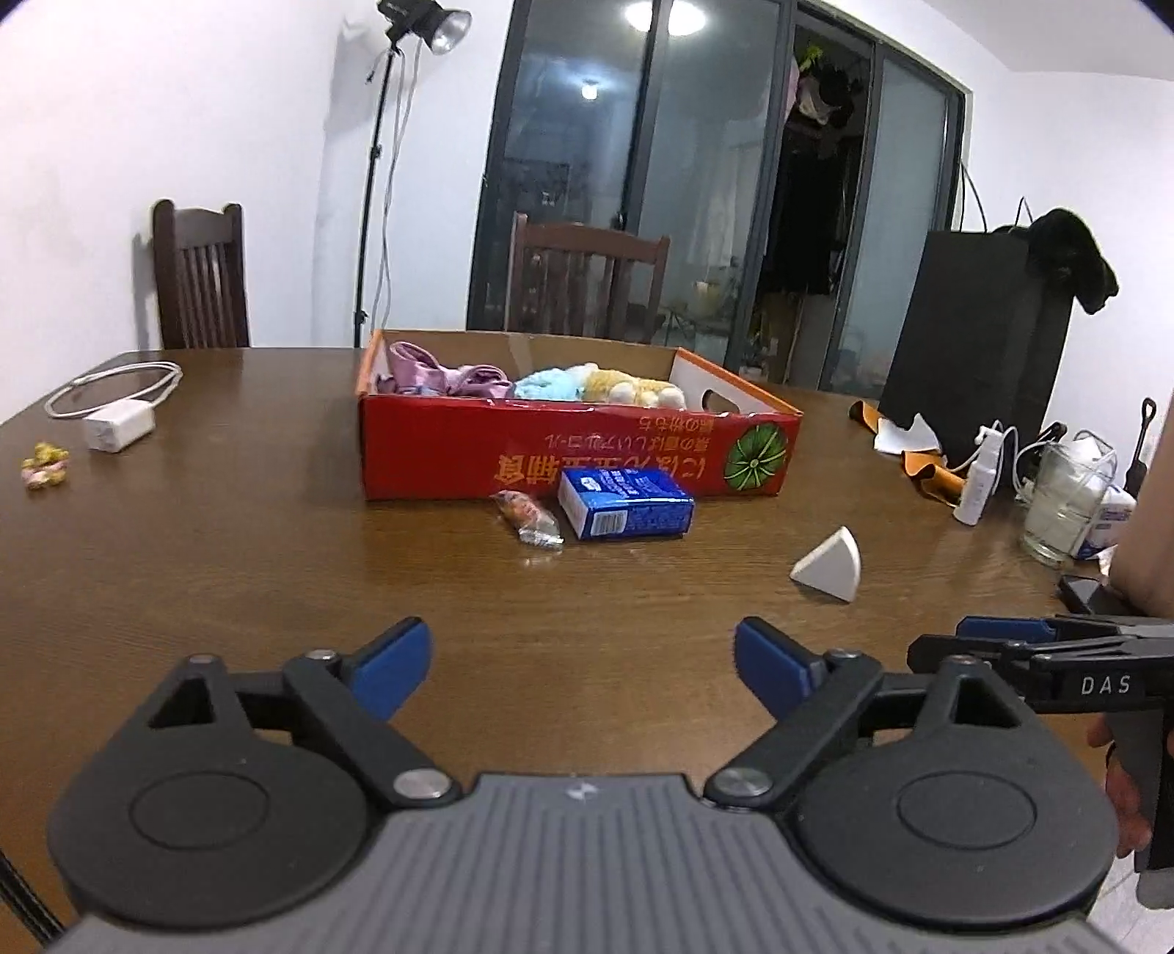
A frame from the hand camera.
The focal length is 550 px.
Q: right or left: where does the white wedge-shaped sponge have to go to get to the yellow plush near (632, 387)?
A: Left.
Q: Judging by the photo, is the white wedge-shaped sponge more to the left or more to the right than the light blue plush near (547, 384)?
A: Right.
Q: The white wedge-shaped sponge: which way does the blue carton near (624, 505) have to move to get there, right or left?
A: Right.
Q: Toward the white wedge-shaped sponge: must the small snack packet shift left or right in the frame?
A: Right.
